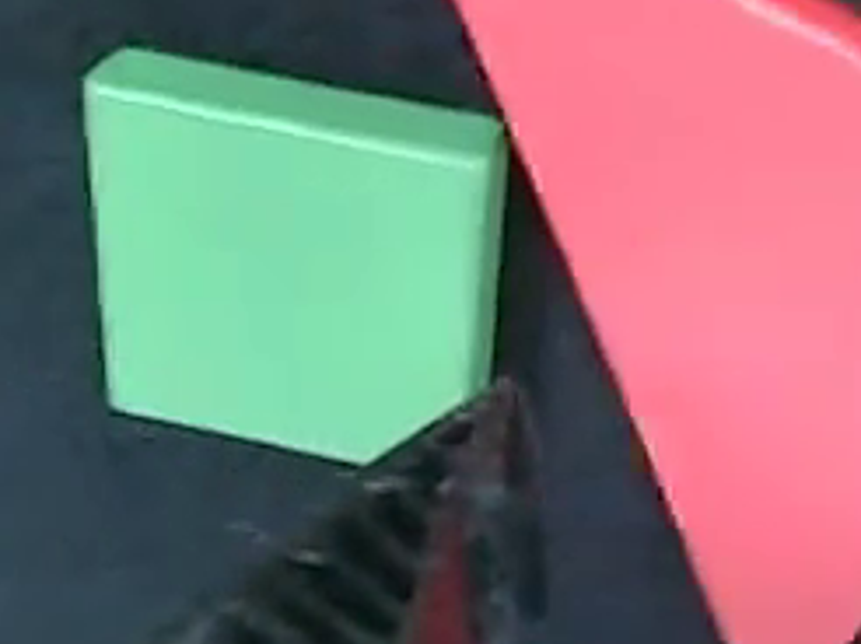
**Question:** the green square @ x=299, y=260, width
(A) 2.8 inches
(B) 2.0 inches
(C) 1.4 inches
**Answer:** (C)

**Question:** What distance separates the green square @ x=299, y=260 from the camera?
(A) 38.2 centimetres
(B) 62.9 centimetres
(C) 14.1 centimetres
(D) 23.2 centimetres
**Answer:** (C)

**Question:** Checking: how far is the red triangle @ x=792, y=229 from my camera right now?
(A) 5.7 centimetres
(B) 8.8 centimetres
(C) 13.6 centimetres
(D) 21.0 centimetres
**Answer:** (C)

